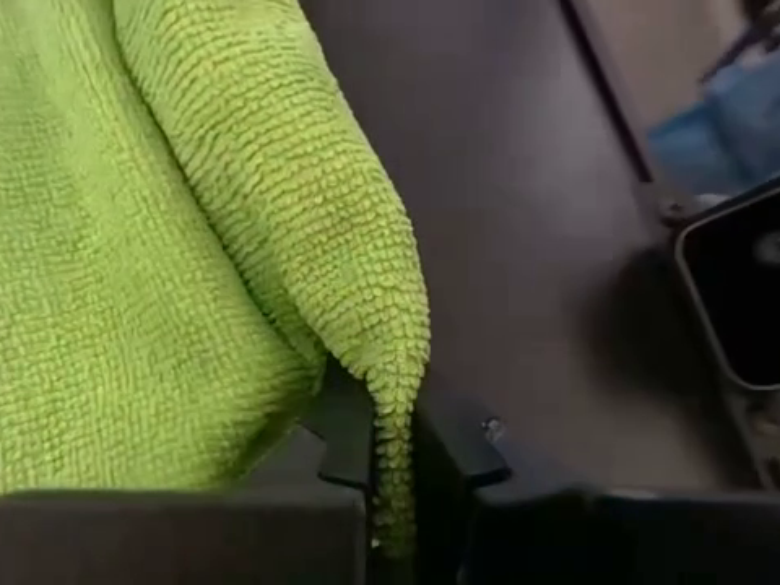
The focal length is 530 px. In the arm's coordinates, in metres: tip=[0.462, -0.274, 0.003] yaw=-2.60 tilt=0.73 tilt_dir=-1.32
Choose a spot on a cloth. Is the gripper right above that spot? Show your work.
Cloth: pixel (4, 244)
Going straight down, the gripper lands at: (371, 393)
Offset right in the picture ≈ -0.078 m
Offset up in the picture ≈ 0.027 m
Picture right, in the arm's axes = (cos(yaw), sin(yaw)) = (cos(-2.60), sin(-2.60)) = (-0.857, -0.516)
Picture up, in the arm's axes = (-sin(yaw), cos(yaw)) = (0.516, -0.857)
Move = offset right * picture right + offset up * picture up = -0.078 * (-0.857, -0.516) + 0.027 * (0.516, -0.857) = (0.081, 0.017) m
Goal = tip + move = (0.462, -0.274) + (0.081, 0.017) = (0.543, -0.257) m
Distance to move = sqrt(0.081^2 + 0.017^2) = 0.083 m
Lined up (within 0.02 m)? 0.083 >= 0.02, so no
